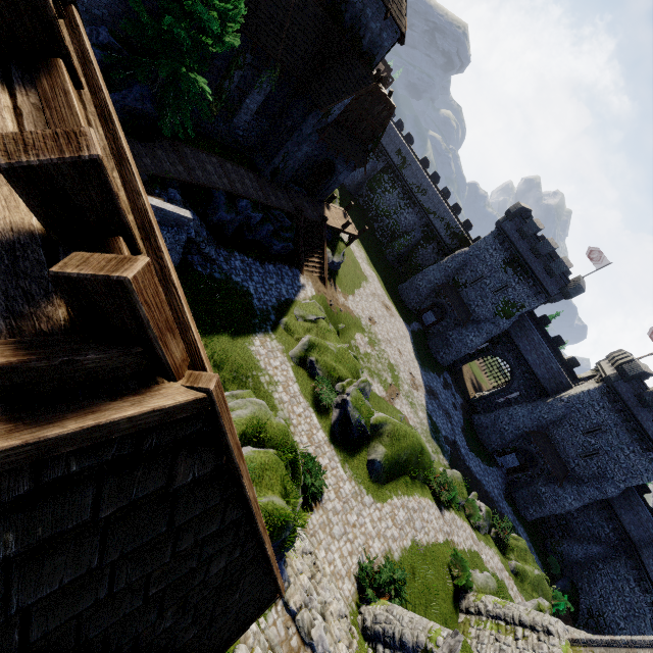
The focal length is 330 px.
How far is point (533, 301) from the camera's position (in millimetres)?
36406

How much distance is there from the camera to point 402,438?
764 inches

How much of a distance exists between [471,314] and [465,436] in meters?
14.3

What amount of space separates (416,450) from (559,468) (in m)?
25.8

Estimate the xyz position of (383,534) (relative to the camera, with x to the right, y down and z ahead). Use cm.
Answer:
(276, 1011, 1589)

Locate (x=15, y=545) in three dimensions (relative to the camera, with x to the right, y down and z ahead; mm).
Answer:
(-1070, 753, 1124)

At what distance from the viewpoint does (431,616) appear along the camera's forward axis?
15289mm

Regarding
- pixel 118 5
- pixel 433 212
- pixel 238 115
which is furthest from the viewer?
pixel 433 212

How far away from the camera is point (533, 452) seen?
1463 inches

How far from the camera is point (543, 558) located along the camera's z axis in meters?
35.2

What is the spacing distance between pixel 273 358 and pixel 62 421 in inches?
661

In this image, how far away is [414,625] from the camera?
11383 mm

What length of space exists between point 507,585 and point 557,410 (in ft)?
63.9

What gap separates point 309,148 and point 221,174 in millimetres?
6705

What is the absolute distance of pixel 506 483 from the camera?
38188mm

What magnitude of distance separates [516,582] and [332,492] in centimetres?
2013

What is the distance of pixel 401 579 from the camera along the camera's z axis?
13.8m

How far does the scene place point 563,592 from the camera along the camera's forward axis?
33.2 m

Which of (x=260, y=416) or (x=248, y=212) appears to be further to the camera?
(x=248, y=212)

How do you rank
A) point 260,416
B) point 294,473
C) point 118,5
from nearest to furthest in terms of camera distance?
point 260,416, point 294,473, point 118,5

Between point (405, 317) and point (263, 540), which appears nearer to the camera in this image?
point (263, 540)

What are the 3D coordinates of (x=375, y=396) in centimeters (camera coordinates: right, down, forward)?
(408, 576, 2692)

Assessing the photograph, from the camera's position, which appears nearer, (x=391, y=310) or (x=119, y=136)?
(x=119, y=136)
